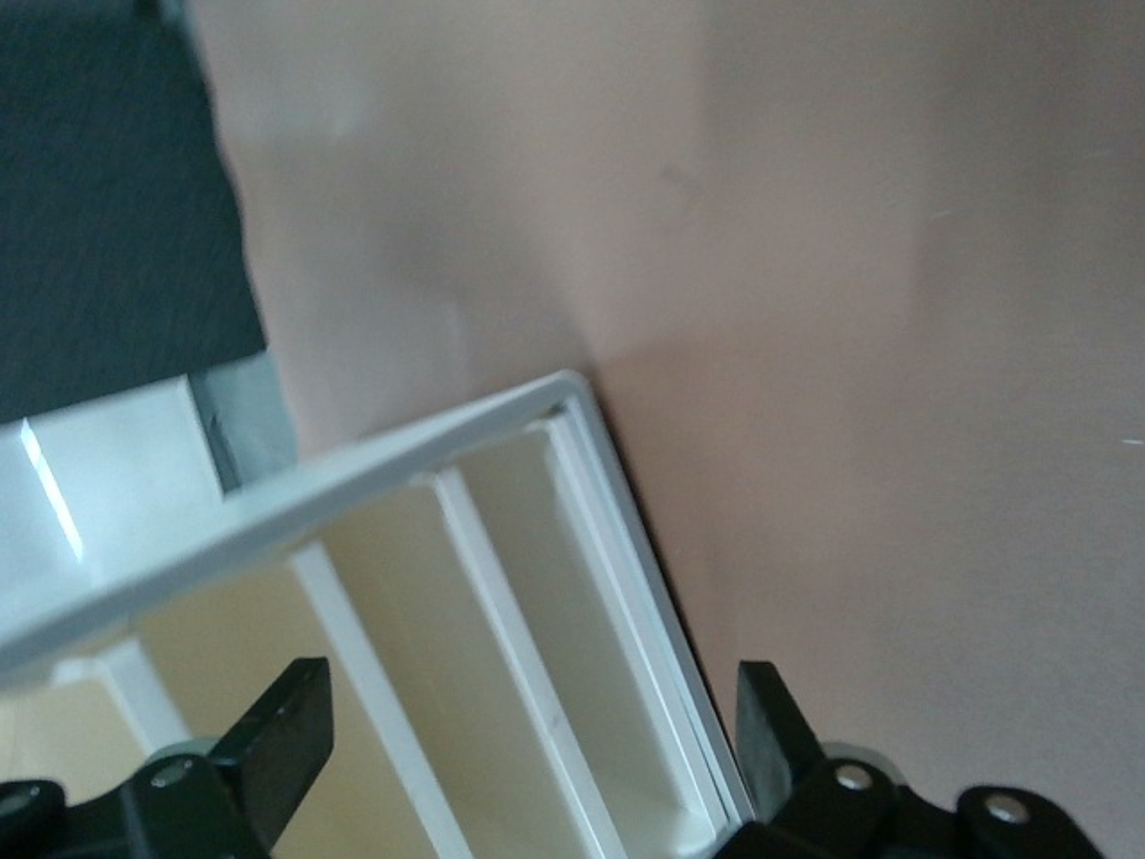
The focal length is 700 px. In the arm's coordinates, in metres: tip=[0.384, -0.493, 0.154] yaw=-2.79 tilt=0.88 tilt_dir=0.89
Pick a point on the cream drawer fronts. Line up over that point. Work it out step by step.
Cream drawer fronts: at (519, 611)
Going straight down, the gripper lands at: (851, 457)
Error right in the picture ~ -0.102 m
Error up in the picture ~ -0.087 m
Picture right, in the arm's axes = (cos(yaw), sin(yaw)) = (cos(-2.79), sin(-2.79)) = (-0.939, -0.344)
Picture up, in the arm's axes = (-sin(yaw), cos(yaw)) = (0.344, -0.939)
Move = error right * picture right + error up * picture up = -0.102 * (-0.939, -0.344) + (-0.087) * (0.344, -0.939) = (0.066, 0.117) m
New position = tip + move = (0.384, -0.493) + (0.066, 0.117) = (0.450, -0.376) m
Distance to move = sqrt(0.066**2 + 0.117**2) = 0.134 m
Lined up before the move (within 0.02 m)? 0.134 >= 0.02, so no
